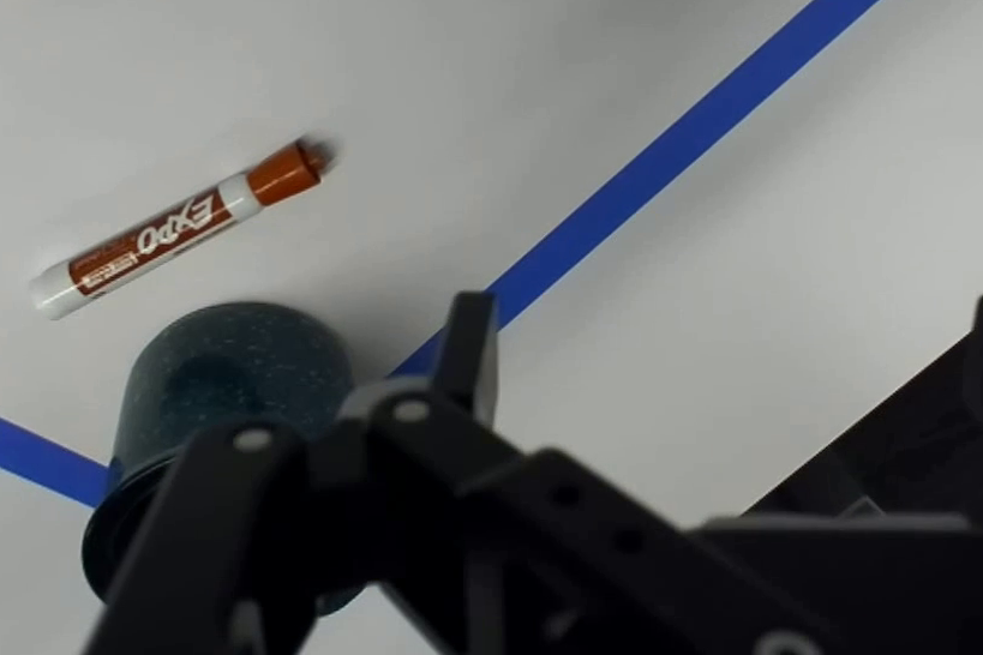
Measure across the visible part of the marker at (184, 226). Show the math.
True size: about 12.6 cm
Opposite edges: (35, 303), (324, 154)
Size in pixels = sqrt((324 - 35)^2 + (303 - 154)^2) = 325 px
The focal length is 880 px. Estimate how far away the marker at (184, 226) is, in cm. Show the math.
Depth = focal length * true size / size in pixels = 880 * 12.6 / 325 = 34.1 cm
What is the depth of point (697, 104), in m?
0.399
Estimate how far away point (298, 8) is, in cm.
32.6
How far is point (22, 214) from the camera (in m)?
0.334
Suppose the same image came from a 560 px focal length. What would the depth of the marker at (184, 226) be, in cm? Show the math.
Depth = focal length * true size / size in pixels = 560 * 12.6 / 325 = 21.7 cm
